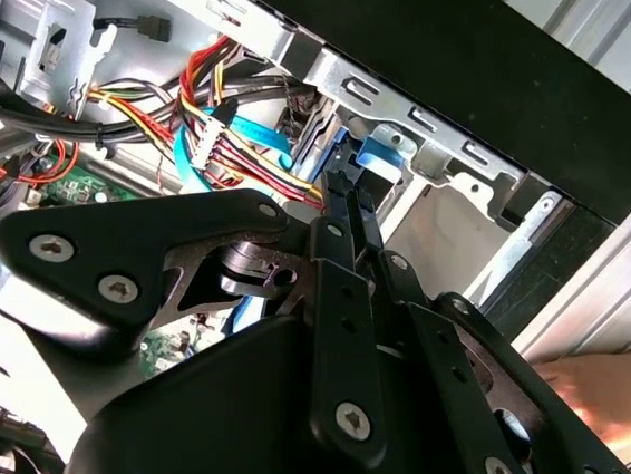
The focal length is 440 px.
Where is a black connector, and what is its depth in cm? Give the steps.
Location: (152, 26)
Opposite edges: (136, 23), (170, 32)
Apparent span = sqrt((170 - 136)**2 + (32 - 23)**2) = 35 px
True span ~ 2.2 cm
Depth = focal length * true span / apparent span = 440 * 2.2 / 35 = 27.7 cm
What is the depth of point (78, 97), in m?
0.245
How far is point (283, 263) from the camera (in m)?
0.111
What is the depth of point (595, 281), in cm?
36.8
